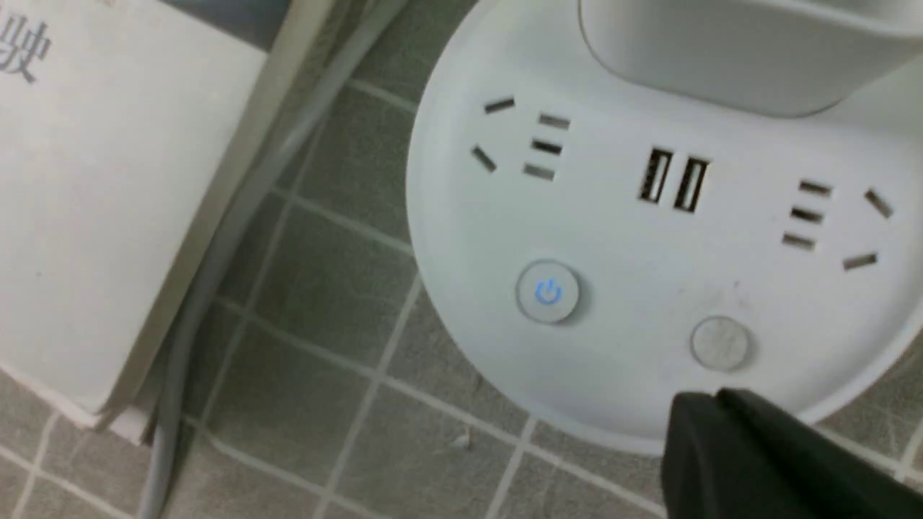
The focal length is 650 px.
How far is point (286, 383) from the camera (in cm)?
20.3
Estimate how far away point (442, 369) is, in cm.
19.7
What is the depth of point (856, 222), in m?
0.154
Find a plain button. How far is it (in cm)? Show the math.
Position in the image: (721, 344)
Endpoints: (694, 330), (747, 357)
Size in the image = √((747 - 694)² + (357 - 330)²) = 59 px
Real size ≈ 1.4 cm
Distance from the camera = focal length × real size / size in the image = 650 × 1.4 / 59 = 15.4 cm
